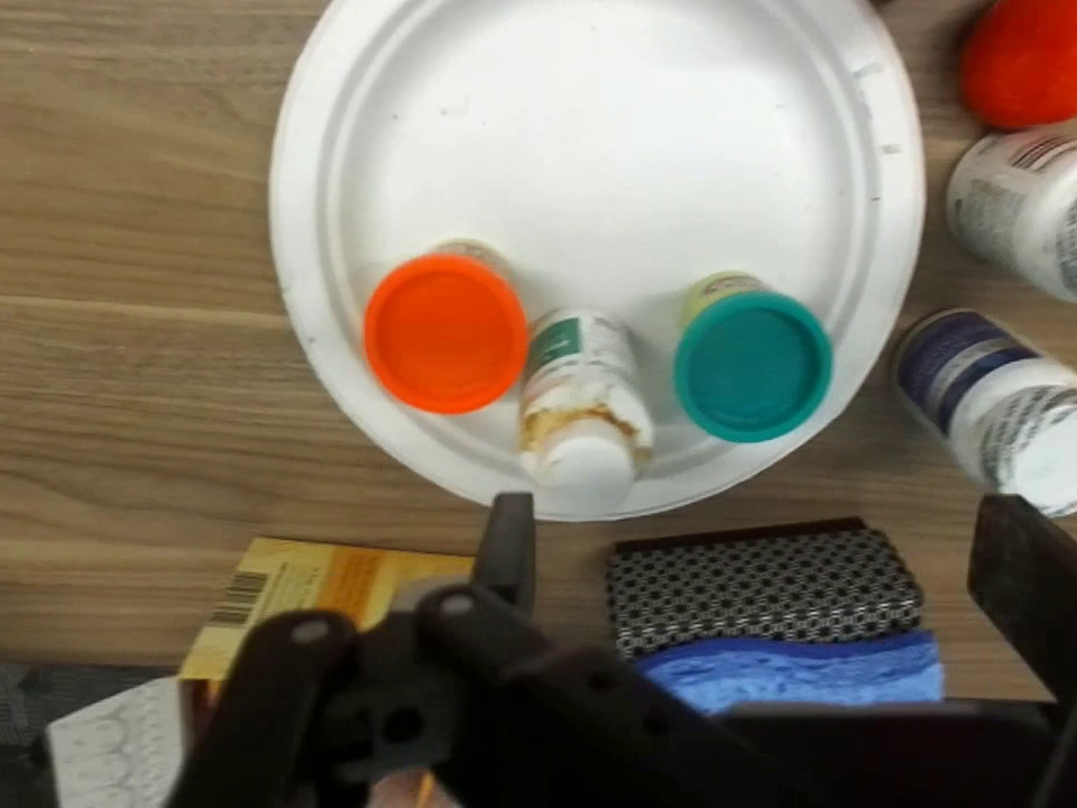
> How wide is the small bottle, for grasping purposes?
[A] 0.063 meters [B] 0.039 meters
[B]
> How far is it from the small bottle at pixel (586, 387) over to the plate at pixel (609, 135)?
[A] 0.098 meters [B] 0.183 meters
[A]
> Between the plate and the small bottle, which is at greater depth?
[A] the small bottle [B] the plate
[B]
